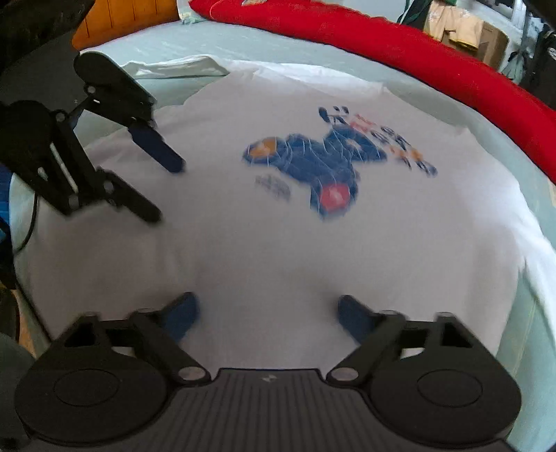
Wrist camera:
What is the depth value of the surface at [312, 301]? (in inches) 6 in
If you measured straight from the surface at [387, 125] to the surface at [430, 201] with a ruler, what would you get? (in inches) 5 in
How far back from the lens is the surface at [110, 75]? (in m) 0.12 m
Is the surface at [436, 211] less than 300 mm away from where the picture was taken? Yes
